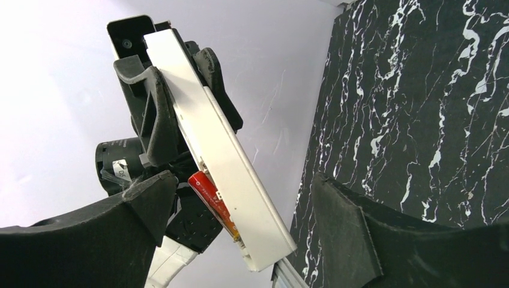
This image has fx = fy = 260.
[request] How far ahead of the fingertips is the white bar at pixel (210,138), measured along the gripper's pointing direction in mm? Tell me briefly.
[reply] About 9 millimeters.
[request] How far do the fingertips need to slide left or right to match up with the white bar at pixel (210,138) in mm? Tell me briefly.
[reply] Something like 15 millimeters to the left.
